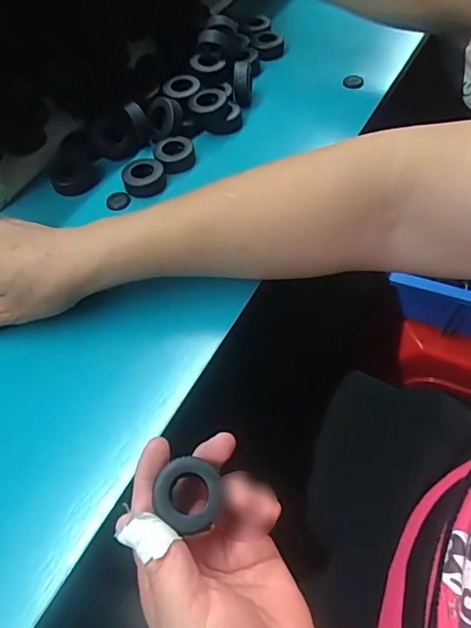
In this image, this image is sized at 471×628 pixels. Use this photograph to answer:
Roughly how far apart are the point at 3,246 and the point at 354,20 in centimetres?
45.2

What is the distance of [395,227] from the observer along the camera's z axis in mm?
275

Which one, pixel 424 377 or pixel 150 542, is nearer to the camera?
pixel 150 542

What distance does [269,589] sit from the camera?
24.1 centimetres

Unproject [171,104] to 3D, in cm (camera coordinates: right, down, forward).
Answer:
(-6.3, -20.9, 46.5)

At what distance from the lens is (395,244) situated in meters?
0.28

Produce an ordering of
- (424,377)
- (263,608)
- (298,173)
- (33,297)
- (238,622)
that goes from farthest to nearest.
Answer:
1. (424,377)
2. (33,297)
3. (298,173)
4. (263,608)
5. (238,622)

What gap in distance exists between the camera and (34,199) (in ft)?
1.48

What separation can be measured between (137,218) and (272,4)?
0.44 meters

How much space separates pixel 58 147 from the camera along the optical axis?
47.5 centimetres

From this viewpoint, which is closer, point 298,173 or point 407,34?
point 298,173

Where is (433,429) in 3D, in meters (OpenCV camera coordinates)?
(0.209, 0.122, 0.493)

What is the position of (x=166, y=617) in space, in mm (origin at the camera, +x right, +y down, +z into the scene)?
(-31, 135, 208)

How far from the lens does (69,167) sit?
0.45 m

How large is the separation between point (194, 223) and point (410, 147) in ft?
0.45

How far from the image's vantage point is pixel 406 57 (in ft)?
1.73

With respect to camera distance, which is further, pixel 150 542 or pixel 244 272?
pixel 244 272

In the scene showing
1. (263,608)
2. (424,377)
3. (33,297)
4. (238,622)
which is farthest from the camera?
(424,377)

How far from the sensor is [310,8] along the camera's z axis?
1.772 ft

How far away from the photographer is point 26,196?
1.489ft

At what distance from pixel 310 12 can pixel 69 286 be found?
44.7 cm

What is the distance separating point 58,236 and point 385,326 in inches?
18.43

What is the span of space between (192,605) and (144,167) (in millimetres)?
363
